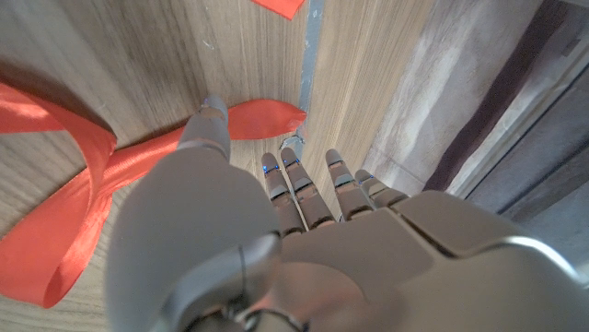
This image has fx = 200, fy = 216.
<question>Which one's further back, point (123, 156) or point (366, 91)?
(A) point (366, 91) (B) point (123, 156)</question>
<answer>(A) point (366, 91)</answer>
<question>Which one's further back, point (343, 145) or point (87, 137)?
(A) point (87, 137) (B) point (343, 145)</question>
<answer>(B) point (343, 145)</answer>
<question>Which one's further back, point (303, 41) or point (324, 86)?
(A) point (324, 86) (B) point (303, 41)</question>
<answer>(A) point (324, 86)</answer>
<question>What's the depth to point (84, 310)?
(A) 12.0 cm (B) 34.7 cm (C) 20.4 cm</question>
<answer>(C) 20.4 cm</answer>
<question>How far are point (84, 310) and point (324, 86) from each other?
(A) 59.0 cm (B) 103.2 cm (C) 33.7 cm</question>
<answer>(C) 33.7 cm</answer>
